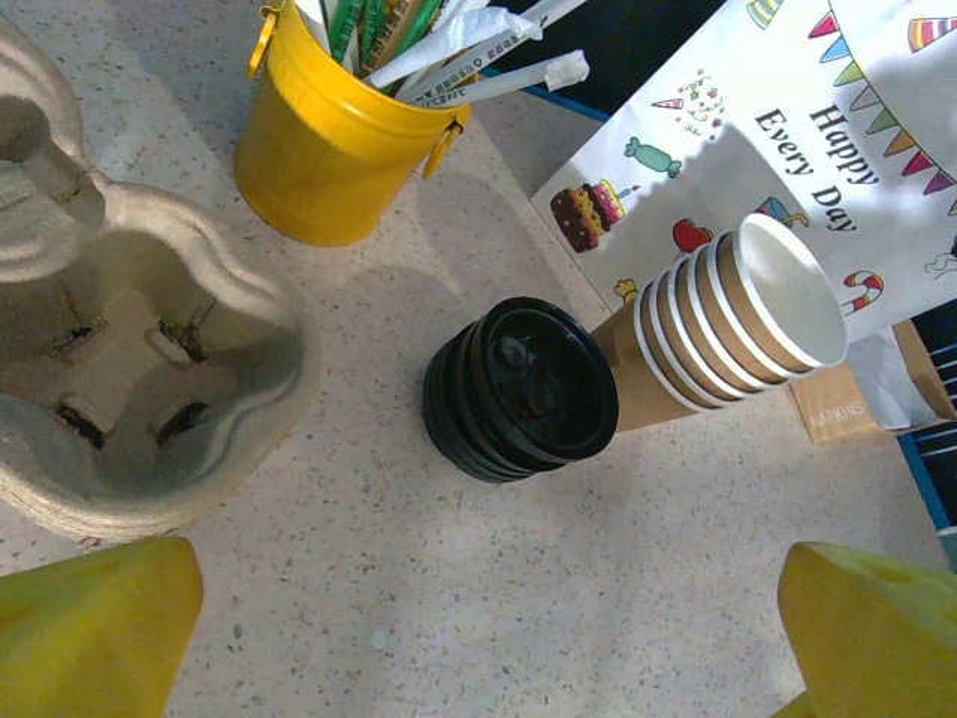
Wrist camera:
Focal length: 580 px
Input: Is the pulp cup carrier at pixel column 120, row 389 beyond where the jaws end up after a 30 cm advance along their pointing direction? Reply YES or NO.
Output: NO.
Input: State the gripper-frame displacement from the fingertips to the white paper bag at pixel column 808, row 135. In centimetres, please.
Output: About 18.2 cm right, 3.6 cm up and 28.8 cm forward.
Input: Do you need to move left to be aligned with the pulp cup carrier at pixel column 120, row 389? Reply YES or NO.
Output: YES.
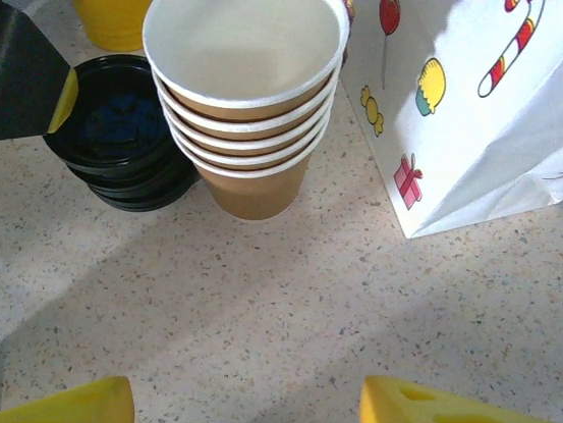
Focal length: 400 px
Input: Is the white paper bag at pixel column 467, row 92 beyond where the jaws end up after a 17 cm advance along their pointing direction? Reply YES or NO.
Output: NO.
Input: Do you need to move left to be aligned with the white paper bag at pixel column 467, row 92? Reply YES or NO.
Output: NO.
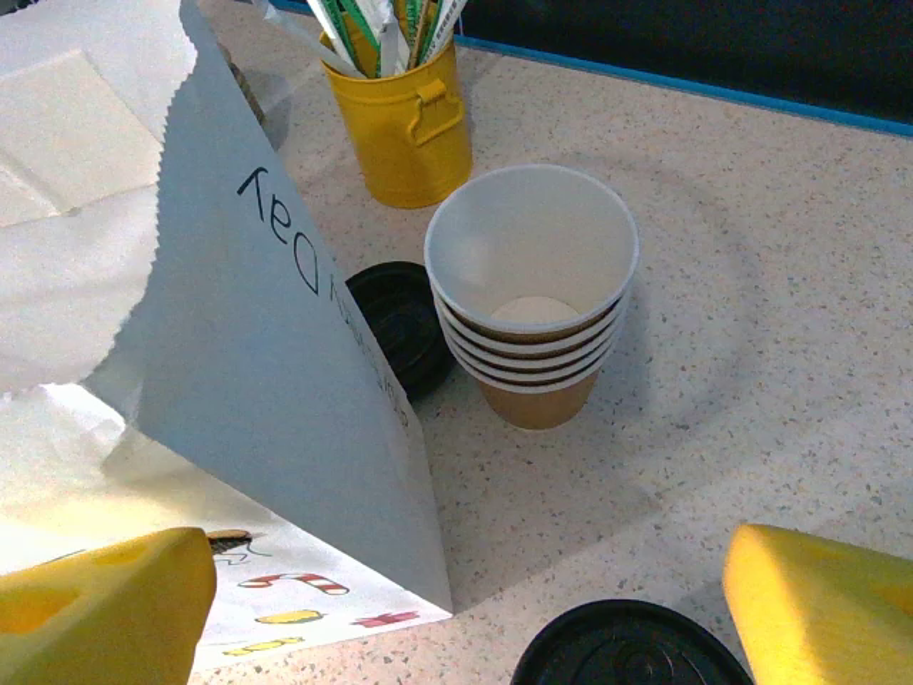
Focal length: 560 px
Input: Is the bag at pixel column 273, row 371 beyond where the jaws end up after a 10 cm advance along their pointing direction? Reply YES or NO.
Output: NO.
Input: Do you need to move left to be aligned with the bag at pixel column 273, row 371? Reply YES or NO.
Output: YES.
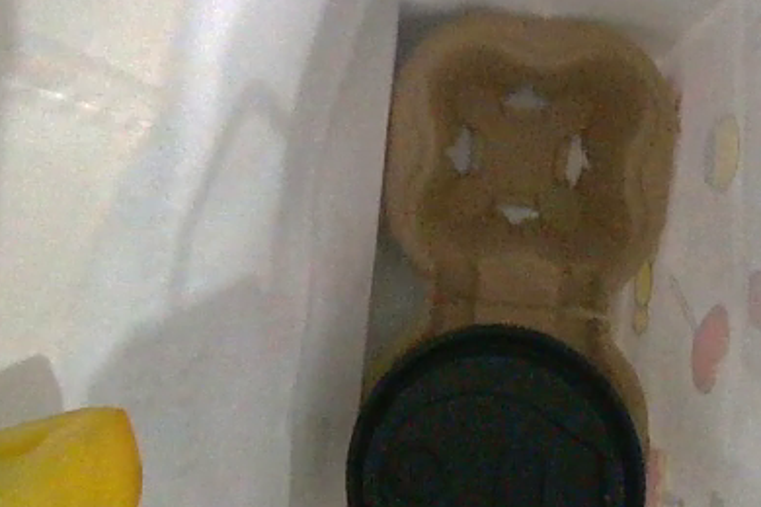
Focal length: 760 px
Input: Is the kraft cup carrier at pixel column 523, row 168 beyond where the jaws end up after a 40 cm advance along their pointing direction? Reply YES or NO.
Output: NO.
Input: Do you need to move left to be aligned with the kraft cup carrier at pixel column 523, row 168? Reply YES or NO.
Output: NO.
